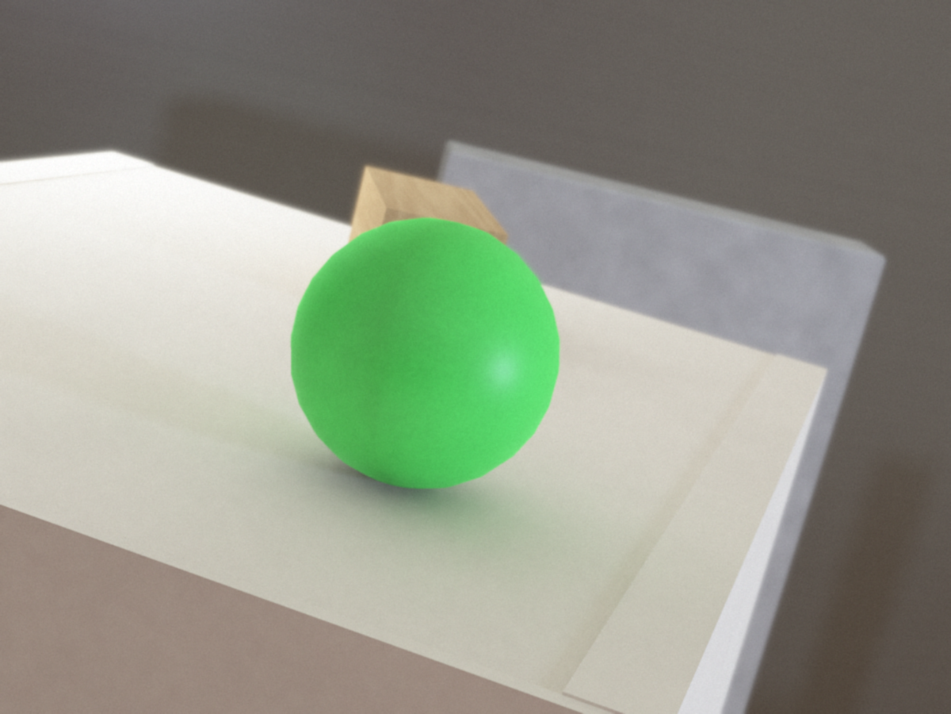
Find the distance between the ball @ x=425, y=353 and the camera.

Roughly 0.28 m.

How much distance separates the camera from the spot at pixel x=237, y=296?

The camera is 0.42 m from the spot at pixel x=237, y=296.

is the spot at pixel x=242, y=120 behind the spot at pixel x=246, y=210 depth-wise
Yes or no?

Yes.

